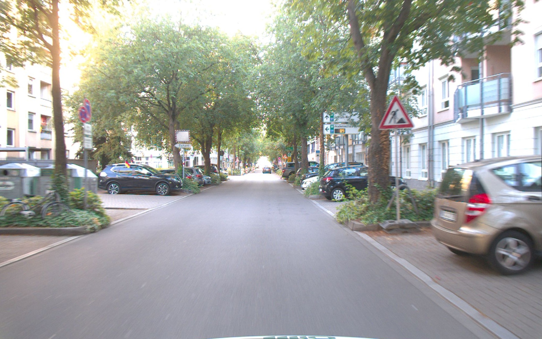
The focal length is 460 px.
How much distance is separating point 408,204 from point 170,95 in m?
18.7

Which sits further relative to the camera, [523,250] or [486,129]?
[486,129]

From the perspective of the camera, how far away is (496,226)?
20.7 feet

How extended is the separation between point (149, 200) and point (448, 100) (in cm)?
1551

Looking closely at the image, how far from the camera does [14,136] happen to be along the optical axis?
36.2 metres

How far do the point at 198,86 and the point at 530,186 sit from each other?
897 inches

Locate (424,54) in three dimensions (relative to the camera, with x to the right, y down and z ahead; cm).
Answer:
(419, -300, 1286)

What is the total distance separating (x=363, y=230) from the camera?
10894 millimetres

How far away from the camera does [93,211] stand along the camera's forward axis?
12.1 meters

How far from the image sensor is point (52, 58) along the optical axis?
12941mm

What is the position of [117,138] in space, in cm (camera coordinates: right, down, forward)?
(-1373, -231, 3953)

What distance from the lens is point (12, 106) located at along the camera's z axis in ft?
121

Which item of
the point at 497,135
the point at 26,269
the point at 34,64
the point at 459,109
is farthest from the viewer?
the point at 459,109

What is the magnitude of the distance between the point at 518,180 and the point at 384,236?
393cm

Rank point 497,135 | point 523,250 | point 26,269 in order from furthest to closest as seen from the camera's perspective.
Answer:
point 497,135 → point 26,269 → point 523,250

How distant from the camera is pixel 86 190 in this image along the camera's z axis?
41.5ft

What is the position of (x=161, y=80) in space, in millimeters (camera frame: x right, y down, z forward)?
(-6020, -4365, 24154)

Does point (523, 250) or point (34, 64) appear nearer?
point (523, 250)

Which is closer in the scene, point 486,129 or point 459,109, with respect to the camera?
point 486,129

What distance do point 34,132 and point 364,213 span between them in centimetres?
3509

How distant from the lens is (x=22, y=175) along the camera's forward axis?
14037 millimetres

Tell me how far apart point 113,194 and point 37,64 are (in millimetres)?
12341

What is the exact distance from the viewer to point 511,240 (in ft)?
21.0
